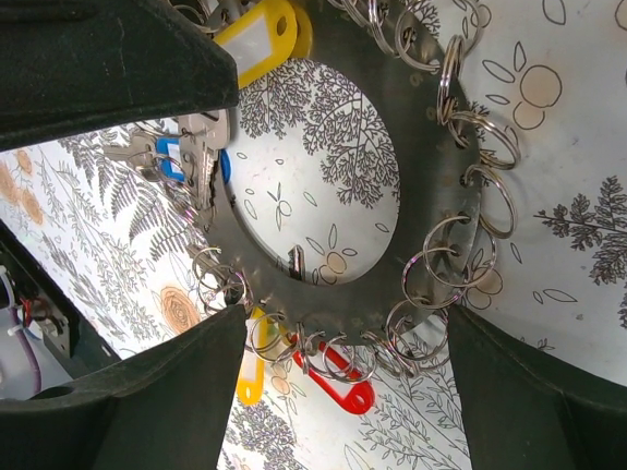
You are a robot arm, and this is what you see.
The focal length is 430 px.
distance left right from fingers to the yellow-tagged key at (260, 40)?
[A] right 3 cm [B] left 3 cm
B
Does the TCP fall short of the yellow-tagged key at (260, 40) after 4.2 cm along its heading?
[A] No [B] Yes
B
